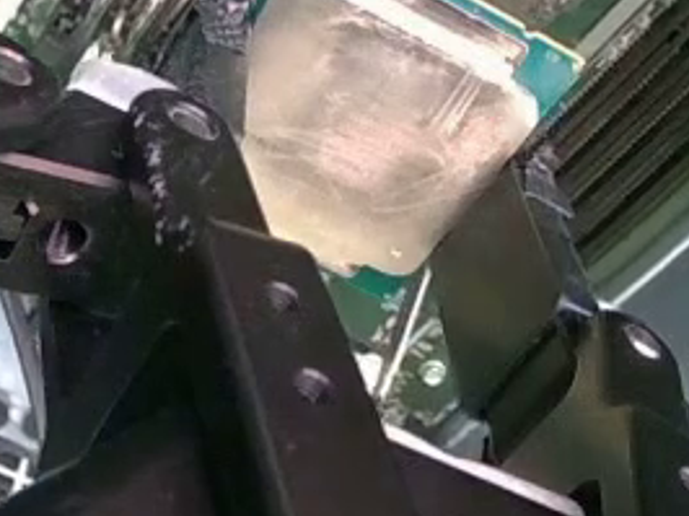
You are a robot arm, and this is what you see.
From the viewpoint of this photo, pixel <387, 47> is 0.138 meters away.
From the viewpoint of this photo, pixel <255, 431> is 0.073 meters away.
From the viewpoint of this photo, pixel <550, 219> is 0.144 meters away.
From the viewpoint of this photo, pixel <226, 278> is 0.086 meters away.
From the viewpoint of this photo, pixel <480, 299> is 0.144 meters away.
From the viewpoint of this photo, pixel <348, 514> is 0.070 meters away.
